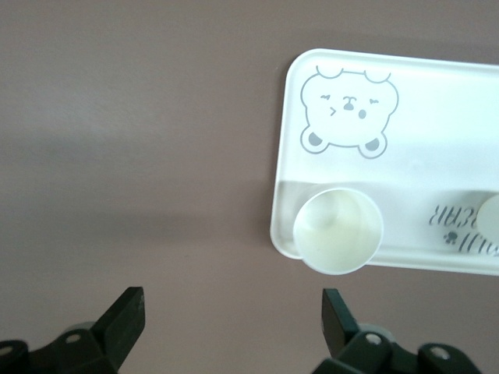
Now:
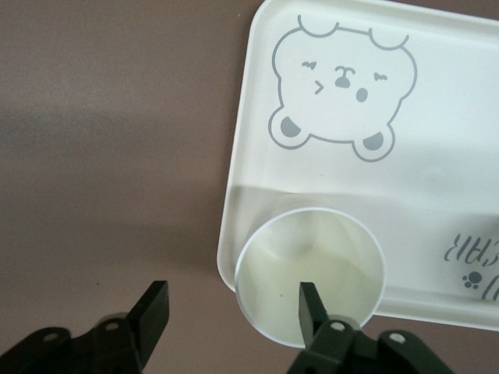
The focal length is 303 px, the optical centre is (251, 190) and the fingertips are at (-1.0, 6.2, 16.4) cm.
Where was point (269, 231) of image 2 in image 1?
[305, 210]
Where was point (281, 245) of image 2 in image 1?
[314, 220]
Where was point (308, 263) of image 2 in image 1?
[333, 232]
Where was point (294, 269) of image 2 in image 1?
[324, 235]
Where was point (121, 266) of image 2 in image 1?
[203, 243]
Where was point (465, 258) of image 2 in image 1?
[444, 222]
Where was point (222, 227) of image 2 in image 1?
[273, 210]
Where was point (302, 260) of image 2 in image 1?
[330, 230]
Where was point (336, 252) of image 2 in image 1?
[352, 223]
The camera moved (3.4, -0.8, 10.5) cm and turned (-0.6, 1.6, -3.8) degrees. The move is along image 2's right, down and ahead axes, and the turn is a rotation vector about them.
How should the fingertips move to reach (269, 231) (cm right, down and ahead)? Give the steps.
Same point in image 1: (305, 210)
Lens distortion: small
With the camera's turn undone = (305, 210) rotated by (0.6, -1.6, 3.8) degrees = (295, 210)
Shift in x = 295 − 269 = 26 px
Pixels from centre = 295 − 251 = 44 px
Depth = (focal length × move right − pixels from centre × move ahead) / shift = (303 × 3.4 − 44 × 10.5) / 26 = (1030.2 − 462) / 26 = 568.2 / 26 = 21.9 cm
Right of the camera = (x − centre x) × depth / focal length = (269 − 251) × 21.9 / 303 = 1.3 cm
Down from the camera = (y − centre y) × depth / focal length = (231 − 190) × 21.9 / 303 = 3.0 cm
Offset = (right, down, depth) − fingertips = (1.3, 3.0, 21.9) − (-1.0, 6.2, 16.4) = (2.3, -3.2, 5.5) cm
If I closed now, would that point be between the fingertips? no
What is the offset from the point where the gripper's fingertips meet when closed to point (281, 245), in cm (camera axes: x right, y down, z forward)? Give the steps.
Same point in image 1: (314, 220)
Lens distortion: small
With the camera's turn undone = (314, 220) rotated by (0.6, -1.6, 3.8) degrees = (303, 220)
Shift in y = 220 − 245 = -25 px
Pixels from centre = 220 − 190 = 30 px
Depth = (focal length × move down − pixels from centre × move ahead) / shift = (303 × (-0.8) − 30 × 10.5) / (-25) = (-242.4 − 315) / (-25) = -557.4 / (-25) = 22.3 cm
Right of the camera = (x − centre x) × depth / focal length = (281 − 251) × 22.3 / 303 = 2.2 cm
Down from the camera = (y − centre y) × depth / focal length = (245 − 190) × 22.3 / 303 = 4.0 cm
Offset = (right, down, depth) − fingertips = (2.2, 4.0, 22.3) − (-1.0, 6.2, 16.4) = (3.2, -2.2, 5.9) cm
If I closed now, would that point be between the fingertips? no
